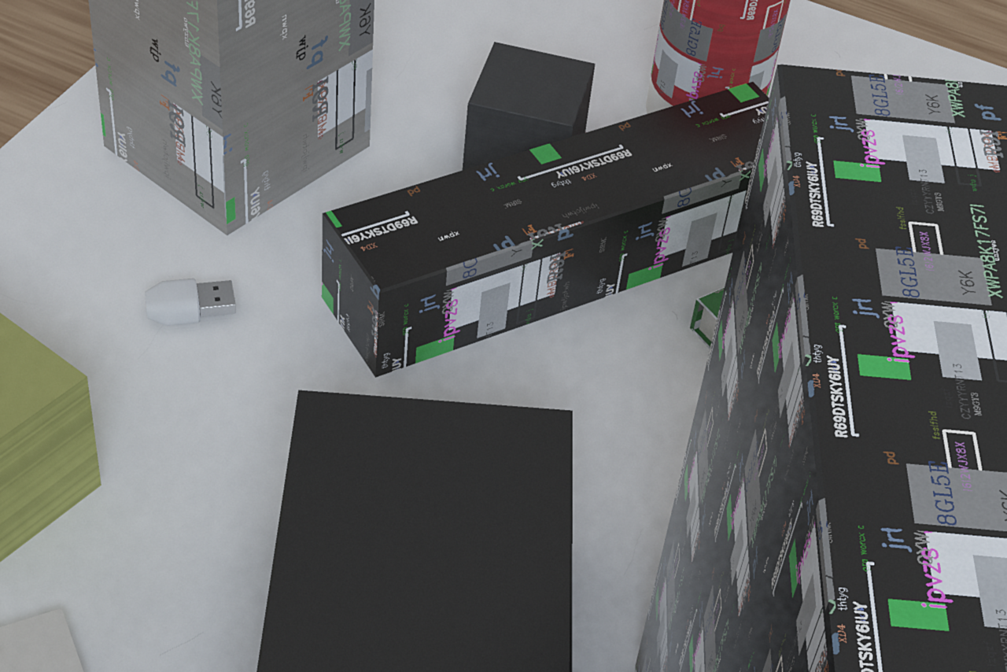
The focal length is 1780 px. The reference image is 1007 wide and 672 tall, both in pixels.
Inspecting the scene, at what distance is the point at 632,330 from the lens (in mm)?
609

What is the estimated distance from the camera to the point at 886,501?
0.920ft

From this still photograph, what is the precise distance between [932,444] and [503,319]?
1.036 ft

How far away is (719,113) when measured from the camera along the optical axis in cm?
63.0

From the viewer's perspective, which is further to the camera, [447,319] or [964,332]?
[447,319]

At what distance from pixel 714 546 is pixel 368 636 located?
0.339 feet

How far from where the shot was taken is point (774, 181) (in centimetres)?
34.9

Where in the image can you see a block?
(525, 103)

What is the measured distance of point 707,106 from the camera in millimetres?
632

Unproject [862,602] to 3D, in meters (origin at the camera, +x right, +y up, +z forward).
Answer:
(0.054, -0.040, 0.266)

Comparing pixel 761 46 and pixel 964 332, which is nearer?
pixel 964 332

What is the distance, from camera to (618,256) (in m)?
0.606

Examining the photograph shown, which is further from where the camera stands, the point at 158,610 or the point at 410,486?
the point at 158,610

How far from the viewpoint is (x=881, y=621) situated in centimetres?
26.4

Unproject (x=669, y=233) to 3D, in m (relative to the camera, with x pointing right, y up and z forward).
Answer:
(0.057, 0.035, 0.611)

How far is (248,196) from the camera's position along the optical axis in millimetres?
621

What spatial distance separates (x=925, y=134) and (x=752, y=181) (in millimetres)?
43

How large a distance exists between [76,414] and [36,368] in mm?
17
